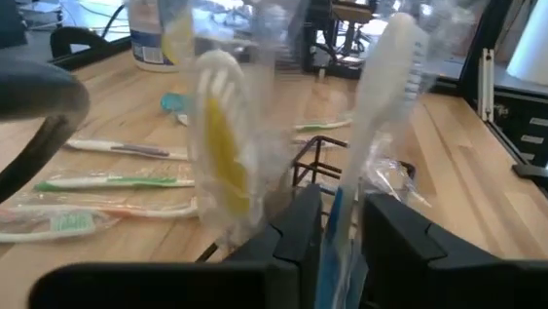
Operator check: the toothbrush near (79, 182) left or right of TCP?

Left

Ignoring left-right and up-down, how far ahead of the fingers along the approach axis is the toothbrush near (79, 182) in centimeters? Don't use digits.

Sixteen centimetres

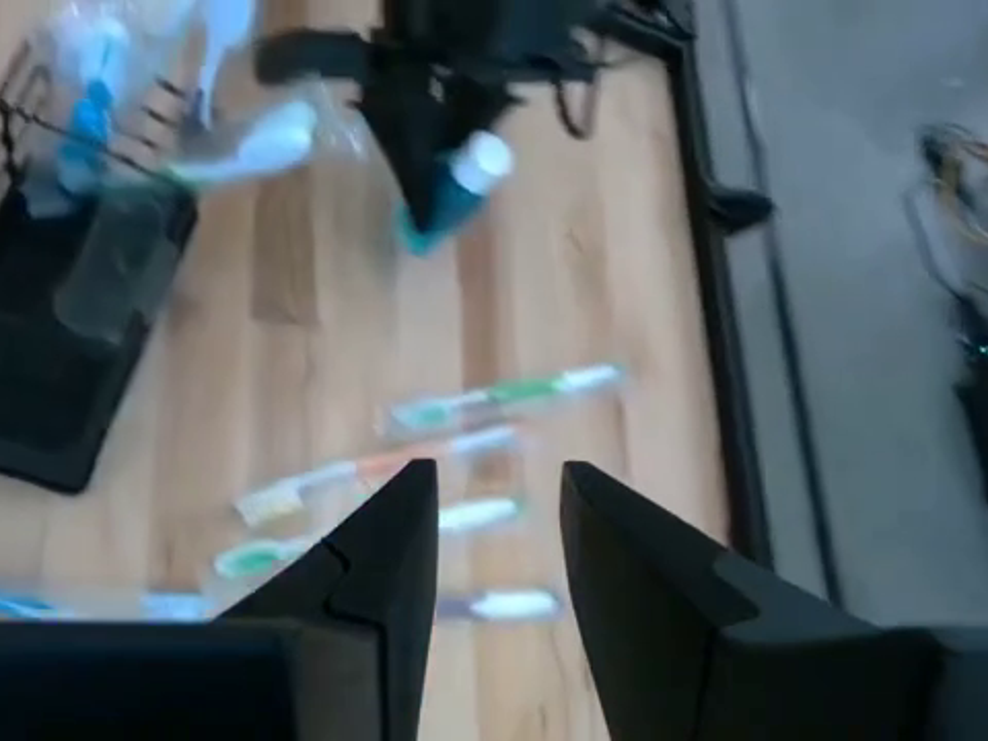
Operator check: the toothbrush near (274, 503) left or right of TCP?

Left

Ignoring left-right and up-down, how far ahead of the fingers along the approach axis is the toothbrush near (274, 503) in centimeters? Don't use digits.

Twenty centimetres

